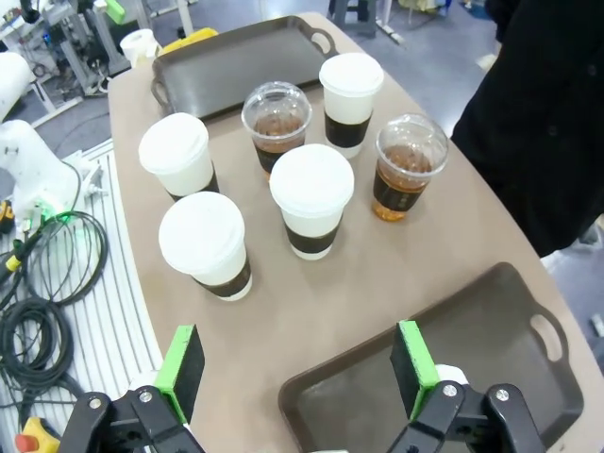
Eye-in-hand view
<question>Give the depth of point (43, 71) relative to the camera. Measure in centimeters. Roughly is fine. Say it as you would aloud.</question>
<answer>two hundred centimetres</answer>
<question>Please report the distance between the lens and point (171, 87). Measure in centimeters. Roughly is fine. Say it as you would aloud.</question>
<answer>sixty-seven centimetres</answer>
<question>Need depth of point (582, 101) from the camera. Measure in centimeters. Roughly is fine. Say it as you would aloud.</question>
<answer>thirty-three centimetres</answer>
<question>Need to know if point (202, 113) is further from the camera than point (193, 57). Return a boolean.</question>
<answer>false</answer>
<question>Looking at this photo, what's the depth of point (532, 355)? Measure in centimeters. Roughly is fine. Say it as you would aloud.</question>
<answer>forty-one centimetres</answer>
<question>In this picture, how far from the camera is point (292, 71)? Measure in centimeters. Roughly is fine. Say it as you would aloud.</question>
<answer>sixty-eight centimetres</answer>
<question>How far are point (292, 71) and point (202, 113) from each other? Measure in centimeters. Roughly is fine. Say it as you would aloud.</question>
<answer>twenty-two centimetres</answer>
